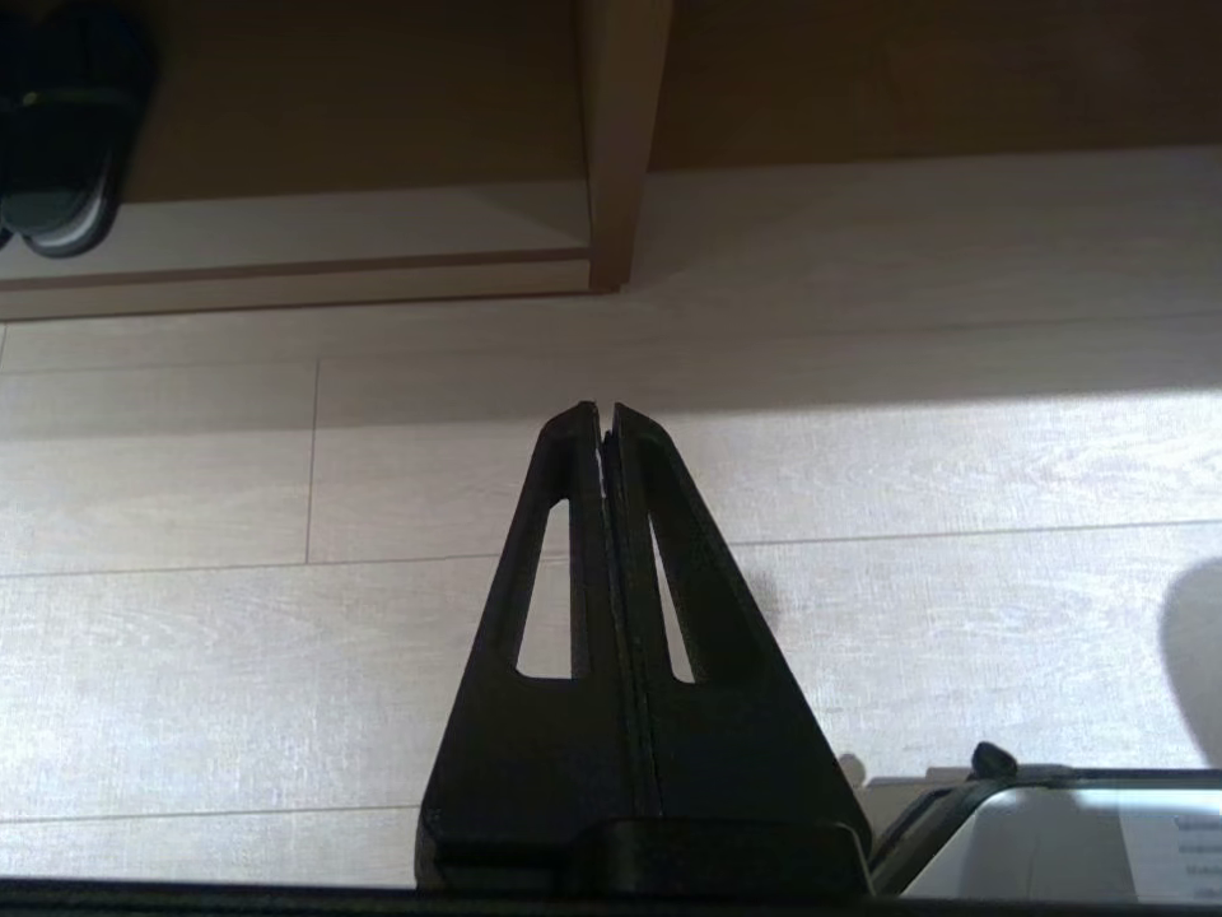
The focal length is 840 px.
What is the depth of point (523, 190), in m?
0.73
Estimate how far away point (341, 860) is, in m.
0.63
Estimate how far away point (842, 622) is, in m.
0.67
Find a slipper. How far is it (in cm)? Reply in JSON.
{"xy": [88, 55], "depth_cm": 76.4}
